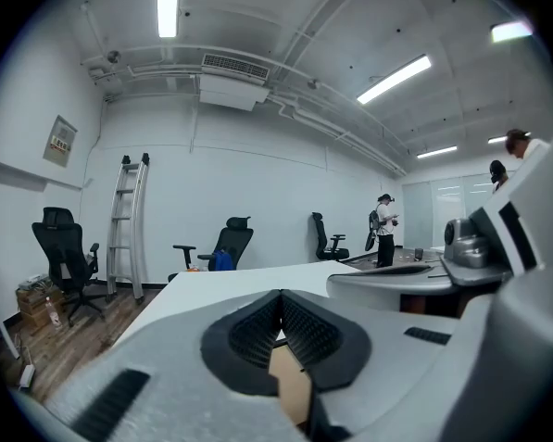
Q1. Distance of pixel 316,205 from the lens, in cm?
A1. Maybe 277.0 centimeters.

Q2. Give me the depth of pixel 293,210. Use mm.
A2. It's 2543 millimeters away.

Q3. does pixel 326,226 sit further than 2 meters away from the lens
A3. yes

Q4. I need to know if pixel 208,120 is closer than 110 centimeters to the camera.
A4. no

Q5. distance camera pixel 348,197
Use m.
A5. 3.187 meters, roughly.

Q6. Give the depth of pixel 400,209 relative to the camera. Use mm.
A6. Looks like 4249 millimeters.

